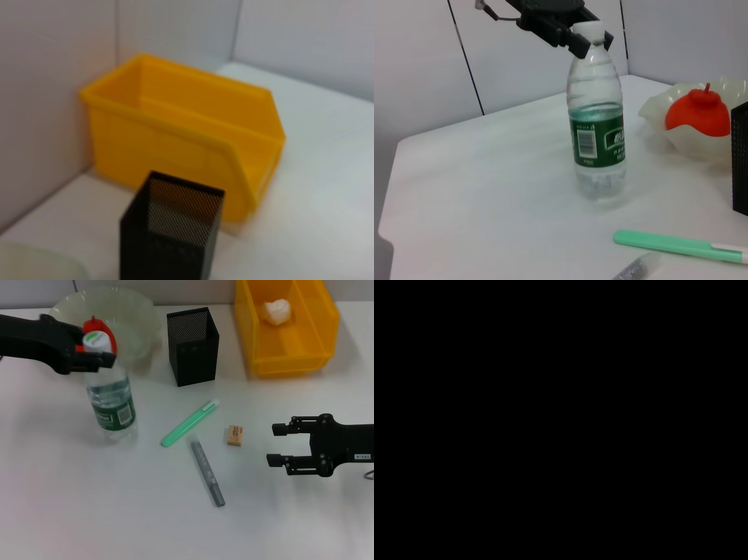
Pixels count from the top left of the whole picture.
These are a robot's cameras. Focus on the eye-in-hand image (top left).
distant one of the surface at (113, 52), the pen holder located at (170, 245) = the surface at (113, 52)
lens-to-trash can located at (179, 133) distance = 18 inches
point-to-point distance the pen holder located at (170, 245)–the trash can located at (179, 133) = 6 inches
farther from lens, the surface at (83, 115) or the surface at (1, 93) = the surface at (83, 115)
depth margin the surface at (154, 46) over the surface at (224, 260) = 6 inches
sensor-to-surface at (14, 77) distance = 16 inches
